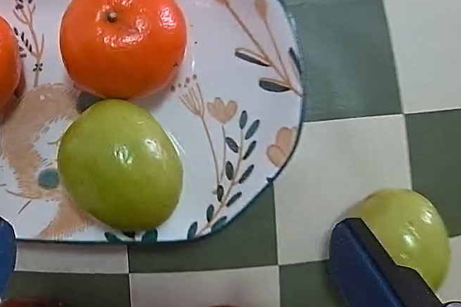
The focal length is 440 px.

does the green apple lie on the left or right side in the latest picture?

left

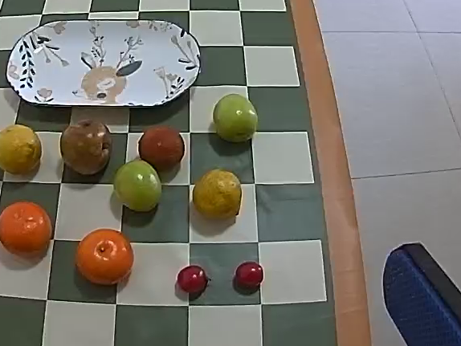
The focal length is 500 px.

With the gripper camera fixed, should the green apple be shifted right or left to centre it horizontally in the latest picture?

right

